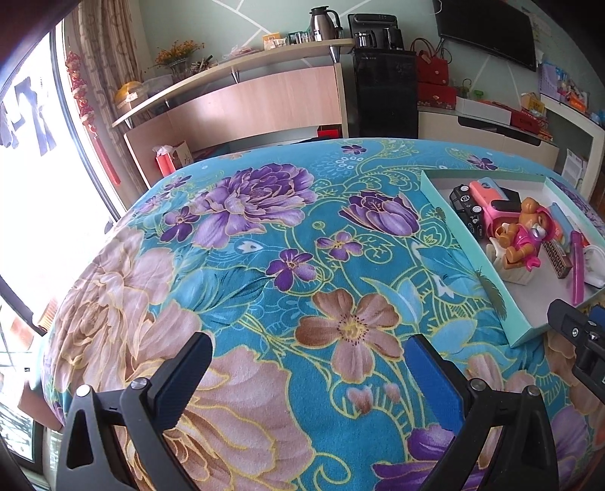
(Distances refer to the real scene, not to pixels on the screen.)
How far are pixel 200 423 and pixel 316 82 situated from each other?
59.80 inches

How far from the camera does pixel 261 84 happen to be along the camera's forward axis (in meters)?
1.076

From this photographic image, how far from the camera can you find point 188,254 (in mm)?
249

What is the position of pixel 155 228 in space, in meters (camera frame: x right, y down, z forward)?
(-0.234, -0.059, 0.300)

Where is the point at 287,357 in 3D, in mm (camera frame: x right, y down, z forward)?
(-14, 63, 152)

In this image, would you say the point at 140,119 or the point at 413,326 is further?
the point at 140,119

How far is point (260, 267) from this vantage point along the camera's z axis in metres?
0.216

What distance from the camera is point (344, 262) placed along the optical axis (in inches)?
8.13

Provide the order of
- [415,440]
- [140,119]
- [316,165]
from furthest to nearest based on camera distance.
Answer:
[140,119], [316,165], [415,440]

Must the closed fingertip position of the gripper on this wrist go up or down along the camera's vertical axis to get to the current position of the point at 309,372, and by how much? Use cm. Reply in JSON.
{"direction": "down", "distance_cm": 3.6}

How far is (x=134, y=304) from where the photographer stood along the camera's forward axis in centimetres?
20.8

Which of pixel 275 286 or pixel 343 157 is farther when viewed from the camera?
pixel 343 157

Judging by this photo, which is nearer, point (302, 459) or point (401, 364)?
point (302, 459)

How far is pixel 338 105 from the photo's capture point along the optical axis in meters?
1.156

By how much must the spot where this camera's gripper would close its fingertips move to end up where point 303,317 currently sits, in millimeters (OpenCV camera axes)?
(-3, 4, 43)

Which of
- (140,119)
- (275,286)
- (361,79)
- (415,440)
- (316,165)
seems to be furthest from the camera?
(140,119)

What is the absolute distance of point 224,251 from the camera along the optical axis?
0.797ft

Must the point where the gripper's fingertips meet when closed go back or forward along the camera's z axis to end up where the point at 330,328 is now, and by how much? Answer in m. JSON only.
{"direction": "forward", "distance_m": 0.034}

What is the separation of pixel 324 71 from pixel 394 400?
1498 millimetres

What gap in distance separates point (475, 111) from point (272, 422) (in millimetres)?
1684

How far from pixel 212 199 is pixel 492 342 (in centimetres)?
38.6

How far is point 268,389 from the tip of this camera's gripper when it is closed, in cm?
5.4

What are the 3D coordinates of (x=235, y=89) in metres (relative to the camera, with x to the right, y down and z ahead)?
(-0.455, -1.120, 1.100)

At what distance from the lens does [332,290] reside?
18.8 cm

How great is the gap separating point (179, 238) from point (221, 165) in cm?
23.3

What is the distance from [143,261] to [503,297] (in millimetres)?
390

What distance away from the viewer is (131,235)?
0.975 ft
